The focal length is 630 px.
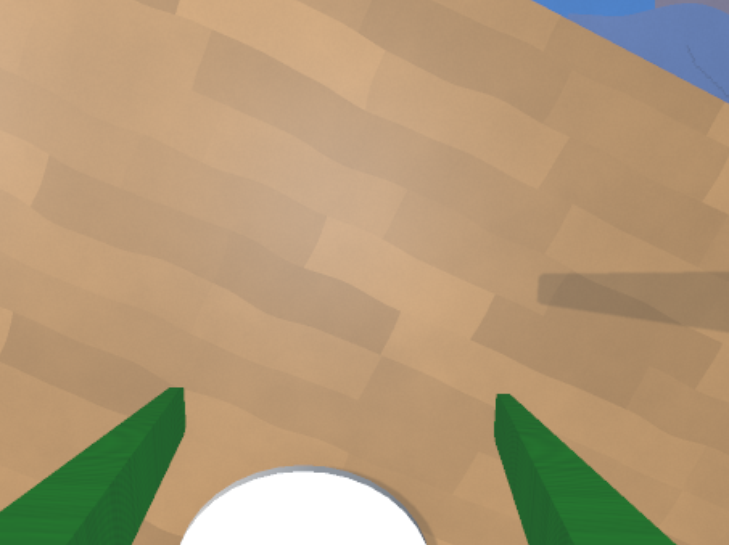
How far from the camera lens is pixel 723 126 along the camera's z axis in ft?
0.69

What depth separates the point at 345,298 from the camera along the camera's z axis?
0.22 metres

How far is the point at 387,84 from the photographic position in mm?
199

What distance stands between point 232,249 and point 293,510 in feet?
0.33

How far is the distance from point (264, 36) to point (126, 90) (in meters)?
0.05

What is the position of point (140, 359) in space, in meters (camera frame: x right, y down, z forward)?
(-0.079, 0.030, 0.222)

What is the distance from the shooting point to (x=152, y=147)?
201 mm

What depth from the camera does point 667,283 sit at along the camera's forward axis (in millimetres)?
223

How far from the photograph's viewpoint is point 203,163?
0.20 m

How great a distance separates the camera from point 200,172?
20.4cm

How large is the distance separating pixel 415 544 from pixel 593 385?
89 mm

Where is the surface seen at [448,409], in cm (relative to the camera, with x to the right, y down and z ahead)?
(3.0, 4.9, 23.3)

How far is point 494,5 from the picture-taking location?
0.19 meters

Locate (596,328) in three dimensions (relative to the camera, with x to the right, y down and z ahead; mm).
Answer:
(81, 20, 227)

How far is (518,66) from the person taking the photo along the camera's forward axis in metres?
0.20
